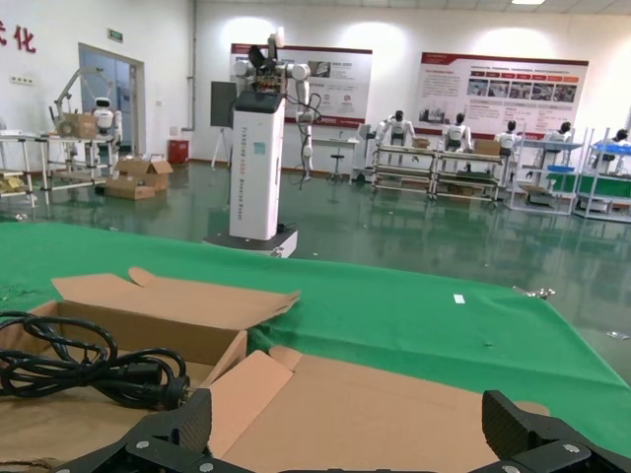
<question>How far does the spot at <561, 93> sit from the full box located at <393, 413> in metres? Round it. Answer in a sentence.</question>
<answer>Taking depth into account, the full box located at <393, 413> and the spot at <561, 93> are 6.9 metres apart.</answer>
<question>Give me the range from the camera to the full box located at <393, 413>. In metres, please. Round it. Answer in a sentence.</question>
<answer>The distance from the camera to the full box located at <393, 413> is 0.4 metres.</answer>
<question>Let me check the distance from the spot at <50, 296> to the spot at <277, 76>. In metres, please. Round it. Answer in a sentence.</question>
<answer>The estimated distance from the spot at <277, 76> to the spot at <50, 296> is 2.3 metres.</answer>
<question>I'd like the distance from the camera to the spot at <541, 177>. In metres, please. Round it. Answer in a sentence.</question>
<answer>In camera coordinates, the spot at <541, 177> has a depth of 5.5 metres.</answer>
